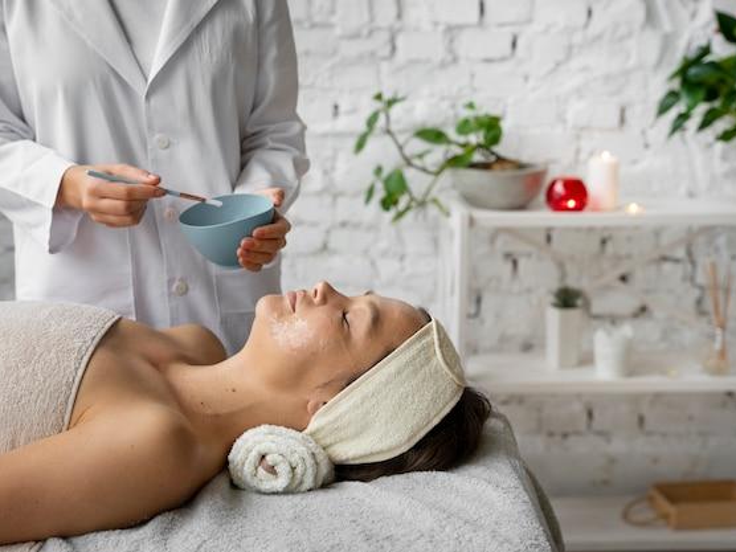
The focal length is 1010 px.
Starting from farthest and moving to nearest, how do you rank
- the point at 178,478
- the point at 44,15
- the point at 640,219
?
1. the point at 640,219
2. the point at 44,15
3. the point at 178,478

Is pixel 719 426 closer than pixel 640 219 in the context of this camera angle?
No

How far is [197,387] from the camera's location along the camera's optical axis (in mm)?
1719

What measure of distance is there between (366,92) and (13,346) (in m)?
1.63

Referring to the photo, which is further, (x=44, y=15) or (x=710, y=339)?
(x=710, y=339)

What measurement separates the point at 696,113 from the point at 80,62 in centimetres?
194

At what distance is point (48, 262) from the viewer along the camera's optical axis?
1.94 metres

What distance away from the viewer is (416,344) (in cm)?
171

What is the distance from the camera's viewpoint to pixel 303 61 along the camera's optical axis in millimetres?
2952

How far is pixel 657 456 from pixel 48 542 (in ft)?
7.64

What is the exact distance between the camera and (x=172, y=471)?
1487mm

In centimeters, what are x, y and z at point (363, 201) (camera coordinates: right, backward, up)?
(-1, -303, 22)

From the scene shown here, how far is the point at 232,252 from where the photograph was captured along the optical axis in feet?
5.76

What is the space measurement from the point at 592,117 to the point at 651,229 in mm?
399

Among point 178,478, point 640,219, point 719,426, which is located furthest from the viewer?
point 719,426

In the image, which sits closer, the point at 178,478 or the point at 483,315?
the point at 178,478

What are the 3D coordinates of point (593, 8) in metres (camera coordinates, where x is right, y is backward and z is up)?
(0.66, -2.96, 0.78)

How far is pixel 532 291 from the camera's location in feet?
10.3

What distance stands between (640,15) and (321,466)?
6.33 feet

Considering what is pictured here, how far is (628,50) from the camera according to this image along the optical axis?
300cm

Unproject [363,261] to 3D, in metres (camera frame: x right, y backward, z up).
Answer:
(-0.01, -3.07, 0.04)

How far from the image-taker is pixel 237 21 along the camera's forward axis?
1.94 metres

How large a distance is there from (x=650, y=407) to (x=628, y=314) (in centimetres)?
32
